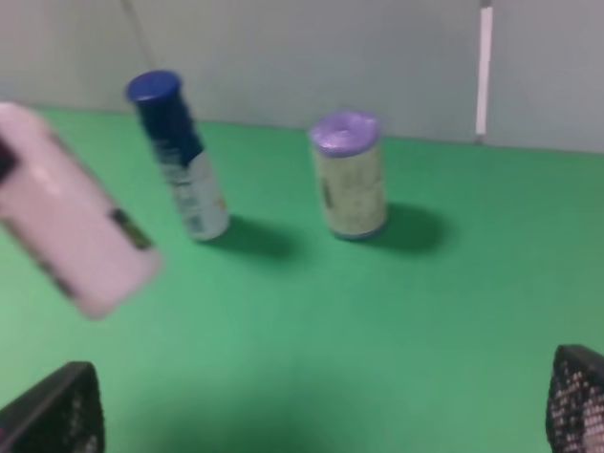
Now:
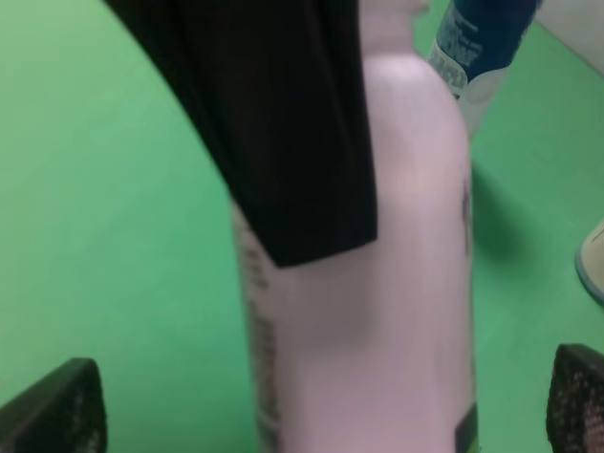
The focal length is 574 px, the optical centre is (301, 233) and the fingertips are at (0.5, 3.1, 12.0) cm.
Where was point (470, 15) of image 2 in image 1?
[158, 137]
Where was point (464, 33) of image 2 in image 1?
[163, 147]
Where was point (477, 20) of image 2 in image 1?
[163, 136]
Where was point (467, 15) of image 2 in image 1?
[156, 138]
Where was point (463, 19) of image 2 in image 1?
[157, 141]
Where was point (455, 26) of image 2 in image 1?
[158, 147]
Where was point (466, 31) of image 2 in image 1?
[163, 145]
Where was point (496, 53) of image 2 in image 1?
[188, 146]
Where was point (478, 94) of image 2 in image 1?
[201, 173]
